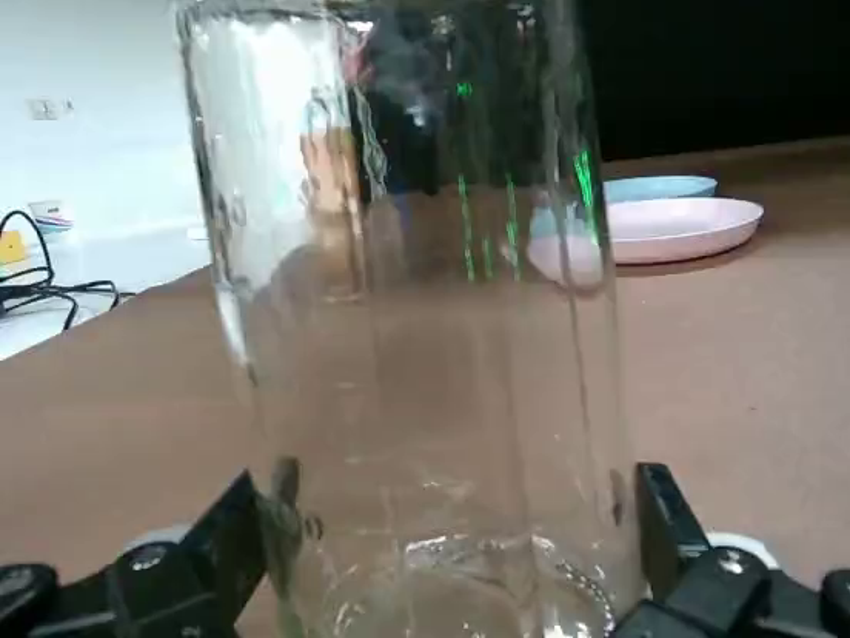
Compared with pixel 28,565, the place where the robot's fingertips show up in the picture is higher.
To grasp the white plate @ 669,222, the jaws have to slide right.
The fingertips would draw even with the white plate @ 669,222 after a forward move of 40.4 cm.
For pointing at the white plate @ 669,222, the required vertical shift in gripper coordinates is up.
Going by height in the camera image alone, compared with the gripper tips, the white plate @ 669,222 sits higher.
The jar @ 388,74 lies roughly 10.2 cm from the fingertips.
